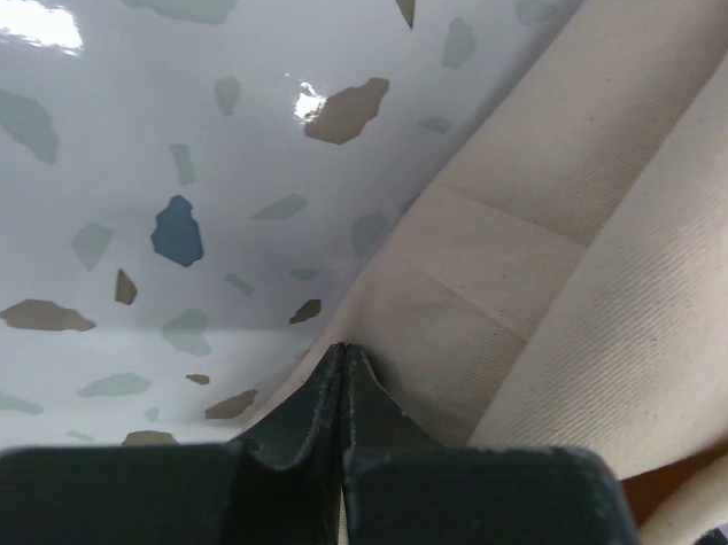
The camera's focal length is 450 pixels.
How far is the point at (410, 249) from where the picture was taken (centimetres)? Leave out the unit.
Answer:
12.7
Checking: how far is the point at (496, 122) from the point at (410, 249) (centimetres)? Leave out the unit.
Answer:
4.0
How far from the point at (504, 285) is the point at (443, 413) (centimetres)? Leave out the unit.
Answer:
3.6
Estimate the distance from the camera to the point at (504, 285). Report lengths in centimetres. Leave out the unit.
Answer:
10.7
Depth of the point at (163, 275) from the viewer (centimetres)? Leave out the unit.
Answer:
12.3
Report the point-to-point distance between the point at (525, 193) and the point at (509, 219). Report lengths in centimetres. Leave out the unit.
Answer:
0.7
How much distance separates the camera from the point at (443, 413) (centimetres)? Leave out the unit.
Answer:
11.2
